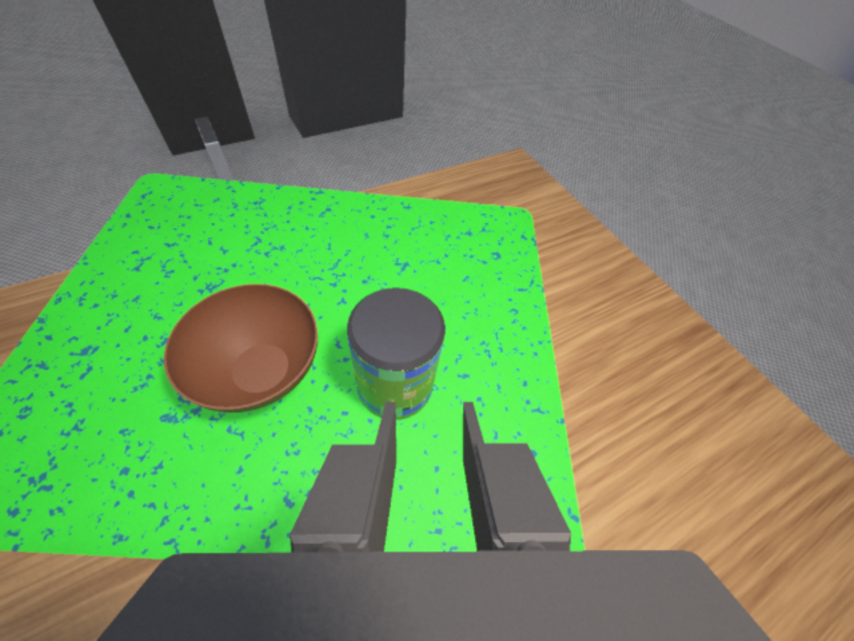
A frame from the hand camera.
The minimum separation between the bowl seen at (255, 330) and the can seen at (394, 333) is 32 mm.
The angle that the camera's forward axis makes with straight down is 34 deg.
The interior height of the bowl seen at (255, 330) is 52 mm.
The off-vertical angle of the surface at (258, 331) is 48 deg.
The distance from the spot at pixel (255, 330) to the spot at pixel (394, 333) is 178 mm.
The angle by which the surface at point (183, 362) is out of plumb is 25 deg.
